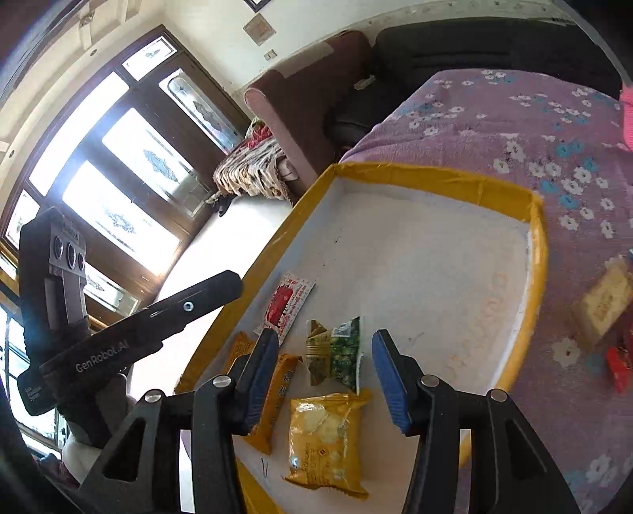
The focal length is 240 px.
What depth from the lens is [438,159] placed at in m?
0.238

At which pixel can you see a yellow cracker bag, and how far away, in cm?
(326, 439), 12.8 cm

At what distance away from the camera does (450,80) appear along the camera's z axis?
336mm

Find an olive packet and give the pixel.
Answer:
[318,348]

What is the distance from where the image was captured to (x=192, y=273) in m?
2.199

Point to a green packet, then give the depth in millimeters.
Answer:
(346, 351), 151 millimeters

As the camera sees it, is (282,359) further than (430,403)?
Yes

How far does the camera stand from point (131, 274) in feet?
7.312

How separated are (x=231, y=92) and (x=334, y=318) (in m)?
3.393

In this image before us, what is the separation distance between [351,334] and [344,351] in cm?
1.2

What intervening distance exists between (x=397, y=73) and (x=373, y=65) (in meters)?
0.194

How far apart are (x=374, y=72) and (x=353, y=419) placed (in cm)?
169.6

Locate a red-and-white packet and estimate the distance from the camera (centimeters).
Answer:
(288, 306), 22.3 centimeters

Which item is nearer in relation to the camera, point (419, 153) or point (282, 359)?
point (282, 359)

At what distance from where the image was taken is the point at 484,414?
5.8 centimetres

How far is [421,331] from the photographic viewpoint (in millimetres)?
163

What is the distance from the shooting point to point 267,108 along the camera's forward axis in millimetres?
973

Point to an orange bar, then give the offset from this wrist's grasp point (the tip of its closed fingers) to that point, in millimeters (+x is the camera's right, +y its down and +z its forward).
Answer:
[276, 399], offset (-39, 68, 48)

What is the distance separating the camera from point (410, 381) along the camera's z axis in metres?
0.079

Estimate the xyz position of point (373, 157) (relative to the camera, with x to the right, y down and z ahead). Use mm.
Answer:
(65, -149, 288)

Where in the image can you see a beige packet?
(605, 304)

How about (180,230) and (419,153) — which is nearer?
(419,153)

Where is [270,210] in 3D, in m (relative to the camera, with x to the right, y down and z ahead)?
(-0.442, -0.511, 1.951)
